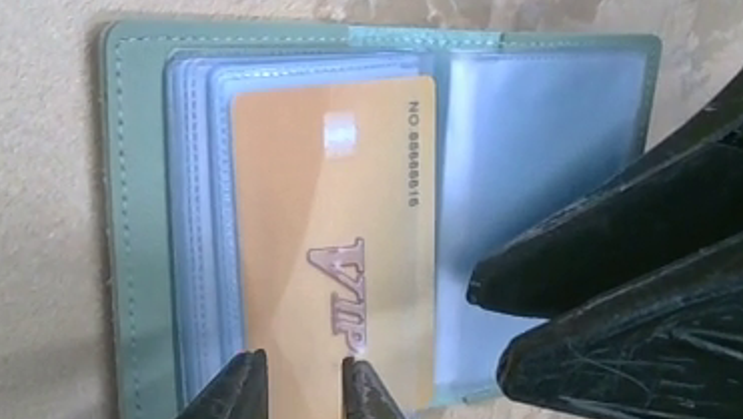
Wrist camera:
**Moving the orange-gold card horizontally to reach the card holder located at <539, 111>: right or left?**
right

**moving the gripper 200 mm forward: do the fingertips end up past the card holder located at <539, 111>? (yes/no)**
yes

